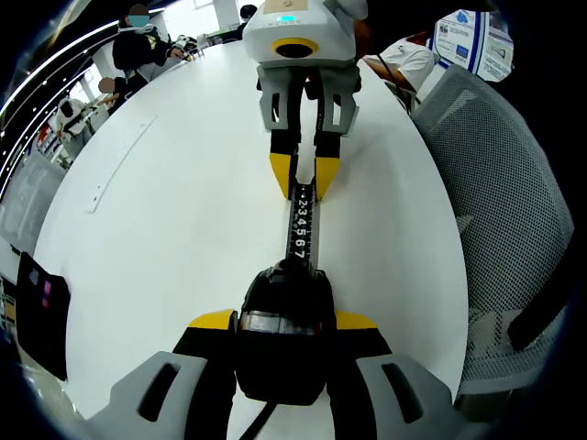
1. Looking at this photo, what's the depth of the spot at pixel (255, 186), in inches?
8.5in.
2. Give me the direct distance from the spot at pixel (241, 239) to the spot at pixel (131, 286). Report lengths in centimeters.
15.5cm.
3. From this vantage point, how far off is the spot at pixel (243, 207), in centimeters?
20.3cm.
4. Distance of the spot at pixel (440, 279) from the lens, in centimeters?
14.8cm.
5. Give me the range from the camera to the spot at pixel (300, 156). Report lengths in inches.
9.1in.
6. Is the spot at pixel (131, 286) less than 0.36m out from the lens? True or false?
True.
